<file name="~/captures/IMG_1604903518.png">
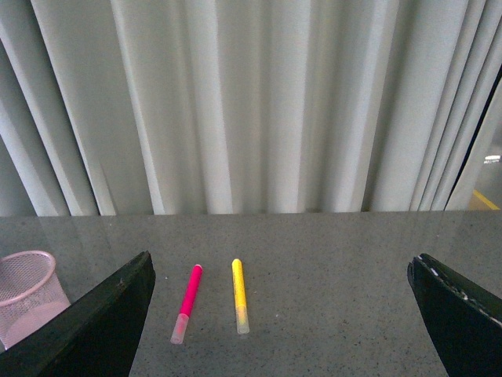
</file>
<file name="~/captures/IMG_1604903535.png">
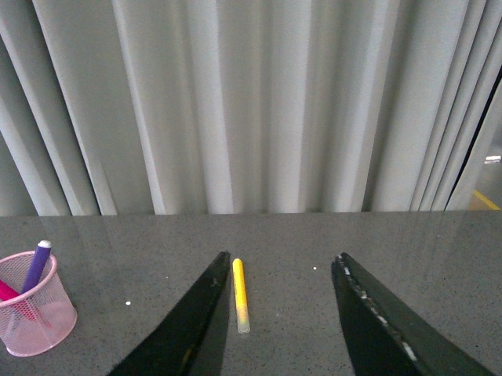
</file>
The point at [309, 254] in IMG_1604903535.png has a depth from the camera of 546 mm.
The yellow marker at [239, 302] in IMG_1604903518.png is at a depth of 442 mm.
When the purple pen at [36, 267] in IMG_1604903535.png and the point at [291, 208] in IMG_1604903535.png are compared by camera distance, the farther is the point at [291, 208] in IMG_1604903535.png.
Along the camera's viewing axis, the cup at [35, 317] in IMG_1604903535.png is 365 mm out.
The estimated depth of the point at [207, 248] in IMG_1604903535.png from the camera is 569 mm.
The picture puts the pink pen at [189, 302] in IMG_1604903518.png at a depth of 445 mm.
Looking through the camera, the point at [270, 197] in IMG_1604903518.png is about 696 mm away.
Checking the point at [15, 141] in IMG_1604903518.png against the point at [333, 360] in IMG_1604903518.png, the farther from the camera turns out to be the point at [15, 141] in IMG_1604903518.png.
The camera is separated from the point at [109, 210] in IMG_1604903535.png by 670 mm.
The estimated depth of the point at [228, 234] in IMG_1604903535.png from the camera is 606 mm.
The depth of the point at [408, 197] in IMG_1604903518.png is 652 mm.
